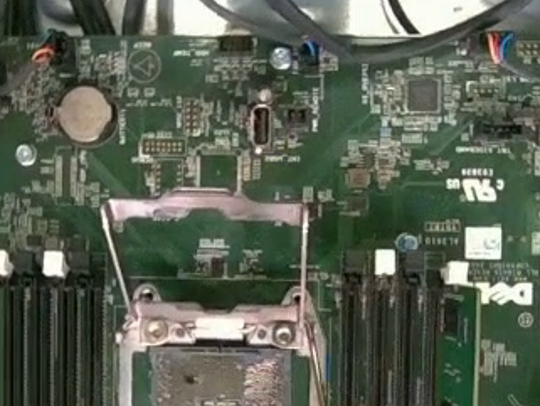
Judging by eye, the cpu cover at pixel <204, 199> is ten inches from the camera.
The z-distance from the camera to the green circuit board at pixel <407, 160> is ten inches.
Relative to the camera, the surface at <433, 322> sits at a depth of nine inches.
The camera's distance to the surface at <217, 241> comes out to ten inches.
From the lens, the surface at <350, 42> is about nine inches away.
